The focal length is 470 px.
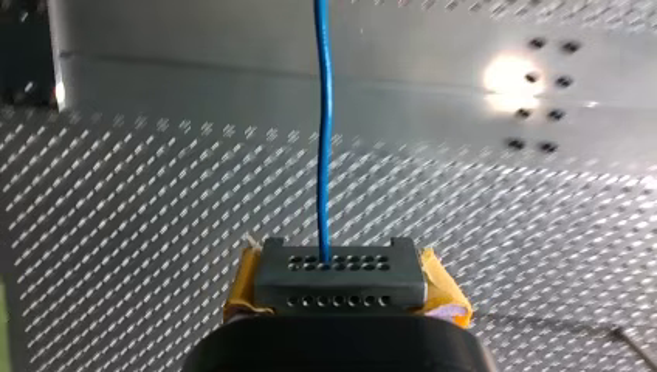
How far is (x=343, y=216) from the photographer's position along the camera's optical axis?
18.04 inches

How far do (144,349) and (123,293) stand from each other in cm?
7.1

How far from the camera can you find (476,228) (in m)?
0.462

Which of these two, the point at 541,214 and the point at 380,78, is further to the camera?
the point at 541,214

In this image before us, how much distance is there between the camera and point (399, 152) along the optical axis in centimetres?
43.8

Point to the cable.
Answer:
(323, 140)

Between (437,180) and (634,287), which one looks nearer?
(437,180)

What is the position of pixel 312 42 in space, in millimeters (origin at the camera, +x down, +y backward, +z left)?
(-136, -407, 16)

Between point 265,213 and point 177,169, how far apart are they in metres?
0.093

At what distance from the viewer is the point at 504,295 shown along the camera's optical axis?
0.485 meters

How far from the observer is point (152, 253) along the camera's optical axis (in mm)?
473

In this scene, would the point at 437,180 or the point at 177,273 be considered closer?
the point at 437,180

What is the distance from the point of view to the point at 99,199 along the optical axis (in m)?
0.454

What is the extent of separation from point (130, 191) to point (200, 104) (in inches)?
4.38

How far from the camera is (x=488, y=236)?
466 mm

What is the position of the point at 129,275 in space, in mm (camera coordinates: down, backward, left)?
(78, -481, 206)

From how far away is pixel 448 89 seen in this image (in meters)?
0.419

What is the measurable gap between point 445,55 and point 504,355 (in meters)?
0.325
